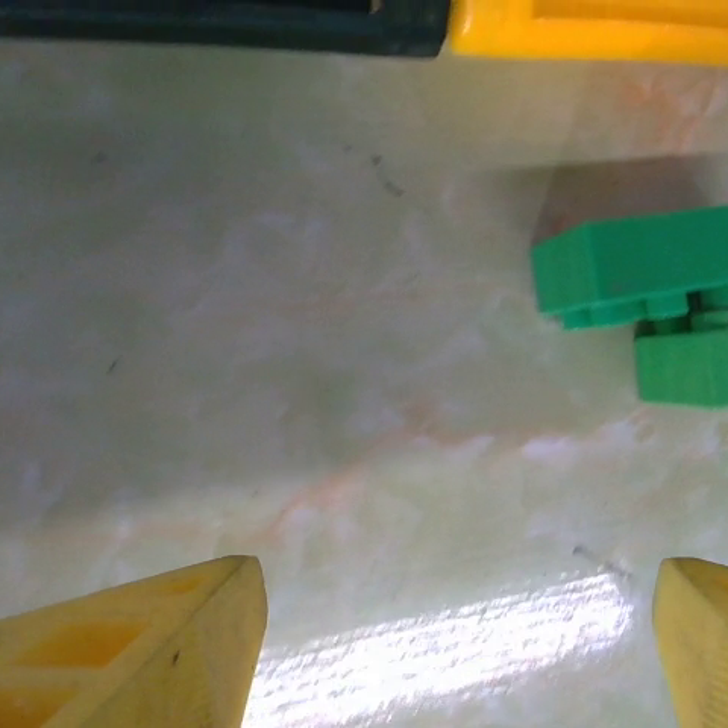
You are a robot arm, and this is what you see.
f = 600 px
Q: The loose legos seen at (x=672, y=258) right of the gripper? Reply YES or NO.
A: YES
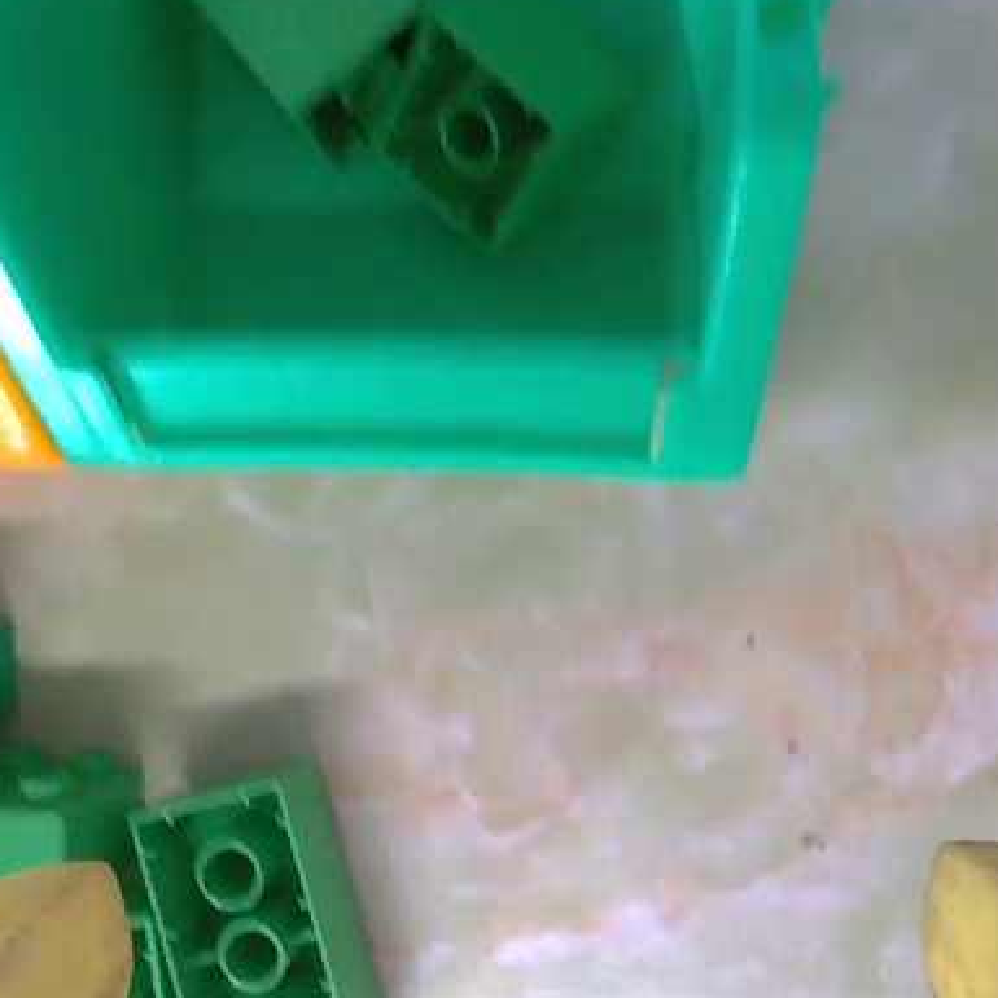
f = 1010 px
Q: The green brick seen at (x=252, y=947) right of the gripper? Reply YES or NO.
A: NO
